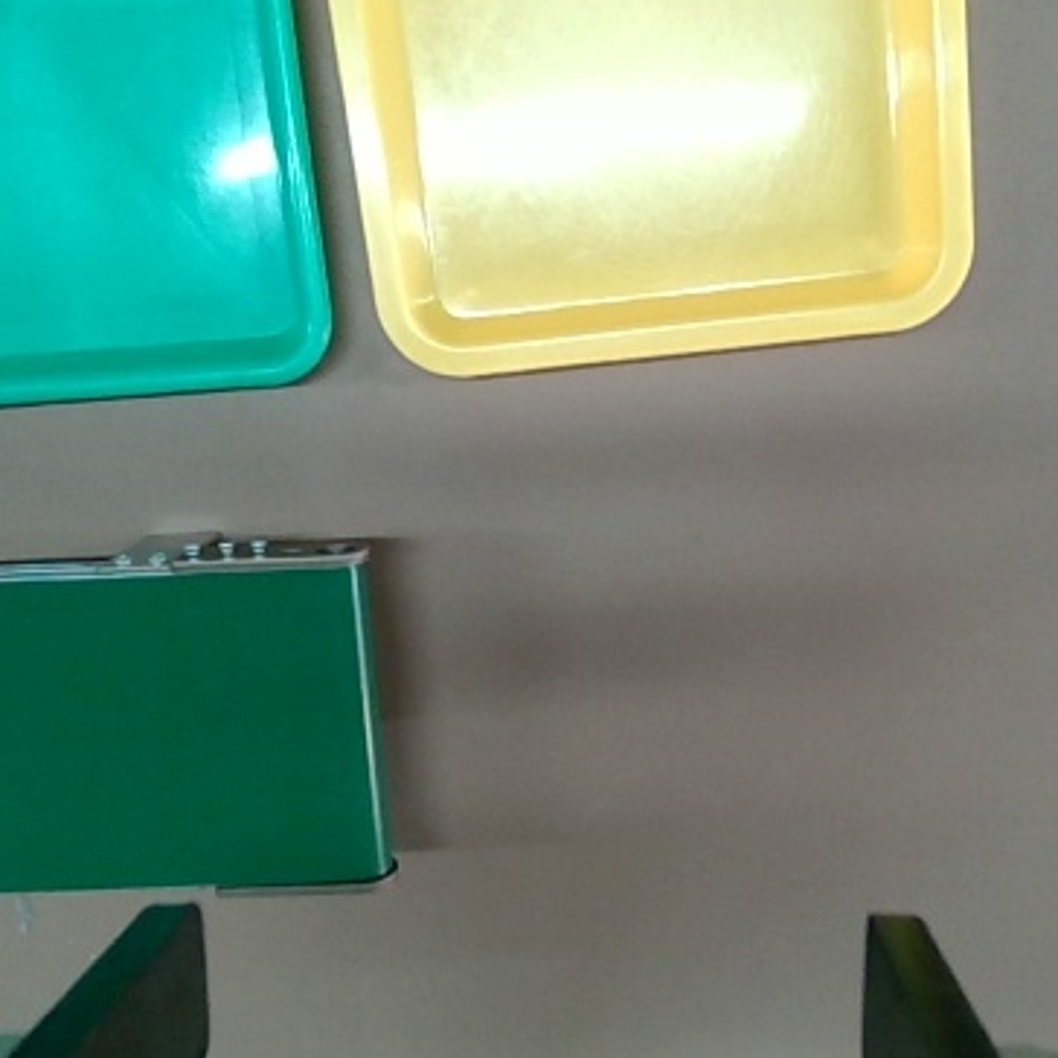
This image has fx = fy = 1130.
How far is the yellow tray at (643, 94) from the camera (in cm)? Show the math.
Actual size ~ 26.6 cm
Edges: (347, 105), (968, 79)
Size in pixels = sqrt((968 - 347)**2 + (105 - 79)**2) = 622 px
Distance = focal length * actual size / size in pixels = 1130 * 26.6 / 622 = 48.3 cm
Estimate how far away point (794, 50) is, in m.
0.496
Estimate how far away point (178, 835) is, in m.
0.506
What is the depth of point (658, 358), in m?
0.527
